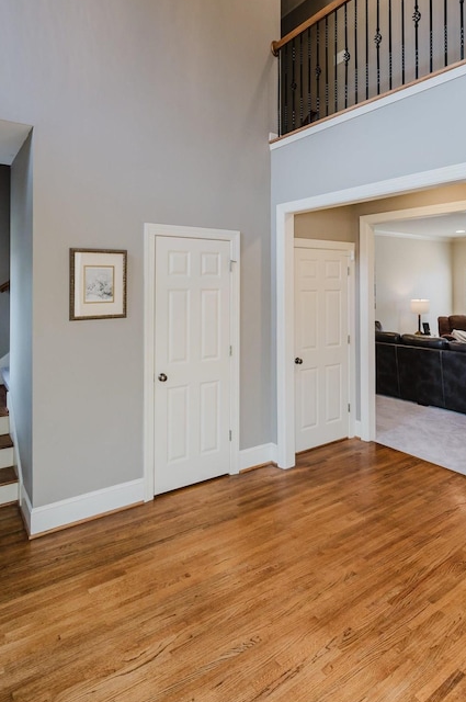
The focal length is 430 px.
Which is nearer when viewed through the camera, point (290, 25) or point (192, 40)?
point (192, 40)

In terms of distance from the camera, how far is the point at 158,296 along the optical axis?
130 inches

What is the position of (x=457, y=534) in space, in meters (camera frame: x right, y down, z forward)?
(1.49, 1.18, 3.01)

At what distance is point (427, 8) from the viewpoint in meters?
3.59

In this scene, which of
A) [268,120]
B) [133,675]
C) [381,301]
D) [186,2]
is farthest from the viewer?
[381,301]

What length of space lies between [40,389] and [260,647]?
1.93m

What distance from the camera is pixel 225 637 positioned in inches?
87.5

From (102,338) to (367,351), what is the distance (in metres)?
2.76

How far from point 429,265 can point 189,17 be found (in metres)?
8.26

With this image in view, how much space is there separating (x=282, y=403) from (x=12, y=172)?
3193 millimetres

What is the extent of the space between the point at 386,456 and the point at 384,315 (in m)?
5.33

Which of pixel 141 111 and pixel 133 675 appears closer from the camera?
pixel 133 675

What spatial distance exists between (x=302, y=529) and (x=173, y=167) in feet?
9.25

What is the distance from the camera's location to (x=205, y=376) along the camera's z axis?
364cm

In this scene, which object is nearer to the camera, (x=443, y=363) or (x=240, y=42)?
(x=240, y=42)

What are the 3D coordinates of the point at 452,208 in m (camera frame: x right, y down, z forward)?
(2.09, -1.37, 3.89)

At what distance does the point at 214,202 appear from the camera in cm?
348

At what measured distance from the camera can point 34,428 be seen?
291 cm

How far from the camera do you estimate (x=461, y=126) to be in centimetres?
234

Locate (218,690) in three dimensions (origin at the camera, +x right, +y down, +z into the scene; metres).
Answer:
(-0.06, 1.37, 1.96)

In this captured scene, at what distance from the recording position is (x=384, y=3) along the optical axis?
155 inches

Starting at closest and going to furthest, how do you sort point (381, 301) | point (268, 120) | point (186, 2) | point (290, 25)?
1. point (186, 2)
2. point (268, 120)
3. point (290, 25)
4. point (381, 301)

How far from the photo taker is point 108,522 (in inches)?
126
